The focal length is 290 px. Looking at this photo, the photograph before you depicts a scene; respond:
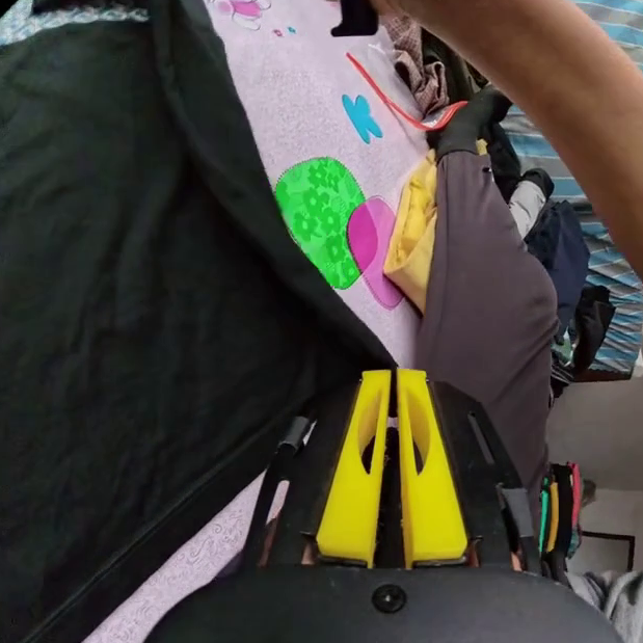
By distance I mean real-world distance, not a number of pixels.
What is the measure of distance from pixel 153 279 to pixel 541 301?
1.218 ft

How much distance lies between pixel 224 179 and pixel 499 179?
36.39 inches

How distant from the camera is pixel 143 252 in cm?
16.0

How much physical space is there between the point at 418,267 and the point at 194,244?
250 millimetres

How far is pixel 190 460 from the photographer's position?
0.16m

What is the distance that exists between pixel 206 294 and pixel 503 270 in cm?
31.8

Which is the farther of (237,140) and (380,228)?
(380,228)

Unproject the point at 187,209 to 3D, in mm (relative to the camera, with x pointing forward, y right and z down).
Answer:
(181, -90, -75)

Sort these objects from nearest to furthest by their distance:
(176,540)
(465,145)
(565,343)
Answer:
(176,540), (465,145), (565,343)

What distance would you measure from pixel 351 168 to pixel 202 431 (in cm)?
31.6

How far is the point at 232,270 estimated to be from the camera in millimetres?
199

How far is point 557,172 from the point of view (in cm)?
72.8

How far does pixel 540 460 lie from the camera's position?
0.22m

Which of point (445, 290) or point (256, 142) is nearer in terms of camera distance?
point (256, 142)

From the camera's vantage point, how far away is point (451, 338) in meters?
0.28

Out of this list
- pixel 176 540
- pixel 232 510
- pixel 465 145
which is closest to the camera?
pixel 176 540

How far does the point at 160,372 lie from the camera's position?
0.519 ft

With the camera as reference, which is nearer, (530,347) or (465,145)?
(530,347)

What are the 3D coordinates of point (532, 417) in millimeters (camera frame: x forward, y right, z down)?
(238, 218, 93)

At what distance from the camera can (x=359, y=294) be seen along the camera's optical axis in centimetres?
31.0

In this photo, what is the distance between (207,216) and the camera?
7.50 inches

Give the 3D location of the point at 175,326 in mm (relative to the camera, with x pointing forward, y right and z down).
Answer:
(169, -89, 0)

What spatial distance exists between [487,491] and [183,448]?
0.17 metres
